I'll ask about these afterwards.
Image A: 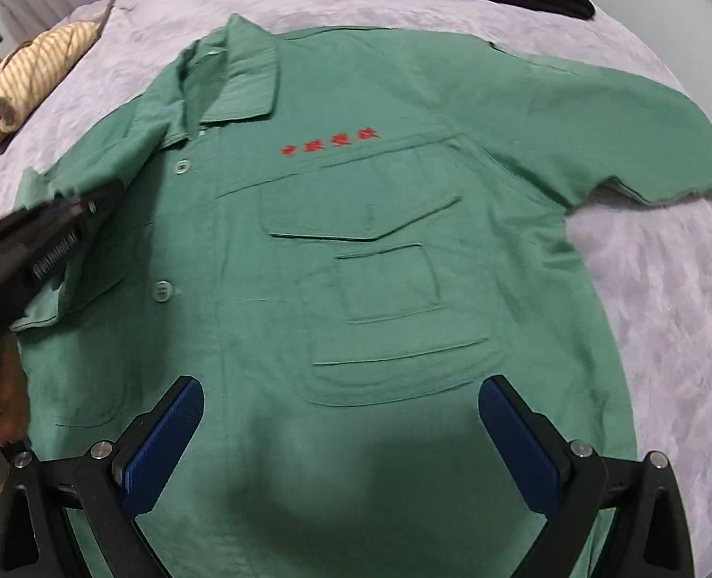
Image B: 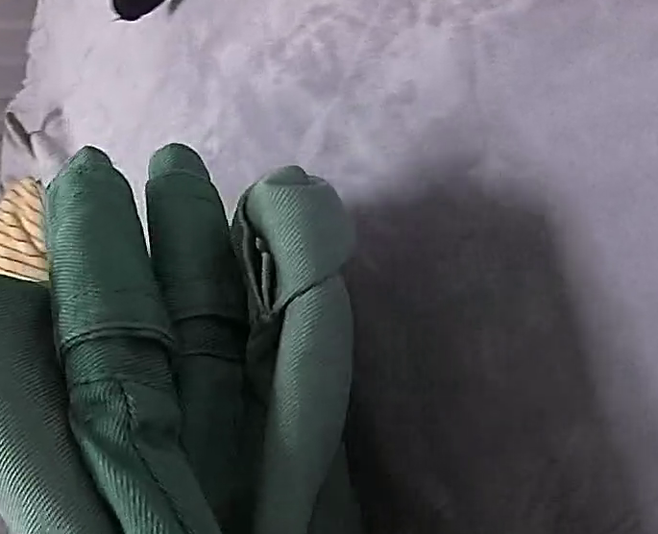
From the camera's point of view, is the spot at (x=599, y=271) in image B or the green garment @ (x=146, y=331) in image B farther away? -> The spot at (x=599, y=271) in image B.
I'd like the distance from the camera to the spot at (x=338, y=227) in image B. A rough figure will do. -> 11 centimeters.
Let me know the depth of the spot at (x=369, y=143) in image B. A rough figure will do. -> 17 centimeters.
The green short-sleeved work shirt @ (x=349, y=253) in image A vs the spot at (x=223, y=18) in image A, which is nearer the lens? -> The green short-sleeved work shirt @ (x=349, y=253) in image A.
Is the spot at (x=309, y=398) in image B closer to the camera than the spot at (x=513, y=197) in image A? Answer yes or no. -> Yes.
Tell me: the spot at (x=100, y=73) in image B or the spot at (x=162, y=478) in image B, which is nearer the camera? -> The spot at (x=162, y=478) in image B.
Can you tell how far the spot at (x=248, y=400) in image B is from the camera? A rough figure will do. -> 10 centimeters.
